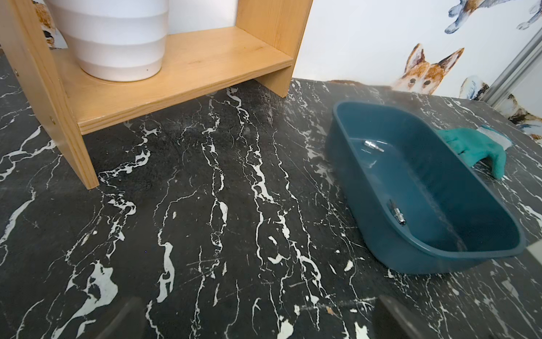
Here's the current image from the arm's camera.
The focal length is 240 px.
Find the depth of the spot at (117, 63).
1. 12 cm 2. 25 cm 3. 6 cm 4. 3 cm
2
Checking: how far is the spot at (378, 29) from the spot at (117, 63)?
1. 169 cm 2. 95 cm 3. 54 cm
3
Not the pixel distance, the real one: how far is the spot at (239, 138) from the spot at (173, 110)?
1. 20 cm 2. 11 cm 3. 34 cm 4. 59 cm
2
